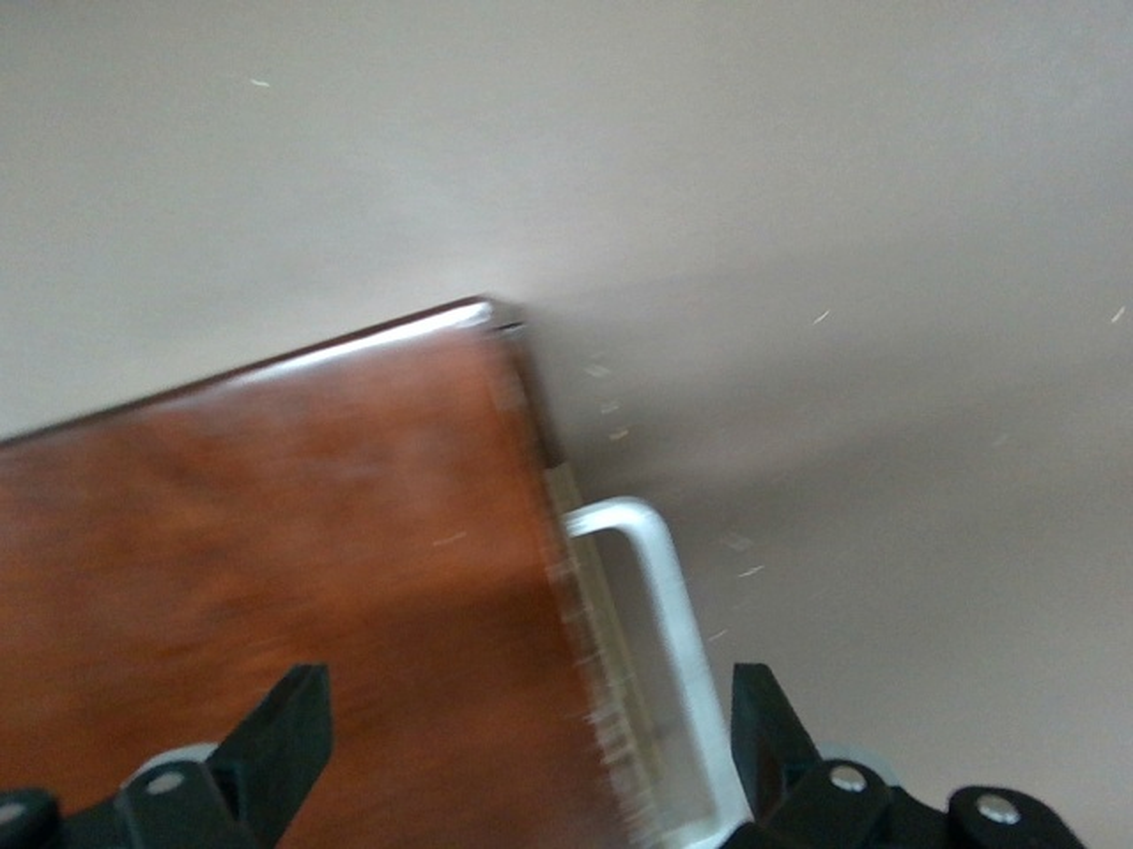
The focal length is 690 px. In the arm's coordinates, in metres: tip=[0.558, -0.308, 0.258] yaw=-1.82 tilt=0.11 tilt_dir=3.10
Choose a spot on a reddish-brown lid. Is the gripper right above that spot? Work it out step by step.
Reddish-brown lid: at (266, 568)
Where the gripper would land: (535, 588)
Offset right in the picture ≈ -0.086 m
Offset up in the picture ≈ 0.009 m
Picture right, in the arm's axes = (cos(yaw), sin(yaw)) = (cos(-1.82), sin(-1.82)) = (-0.247, -0.969)
Picture up, in the arm's axes = (-sin(yaw), cos(yaw)) = (0.969, -0.247)
Move = offset right × picture right + offset up × picture up = -0.086 × (-0.247, -0.969) + 0.009 × (0.969, -0.247) = (0.030, 0.081) m
Target = tip + move = (0.558, -0.308) + (0.030, 0.081) = (0.588, -0.227) m
Length of the move = √(0.030² + 0.081²) = 0.086 m
Lined up (within 0.02 m)? 0.086 ≥ 0.02, so no
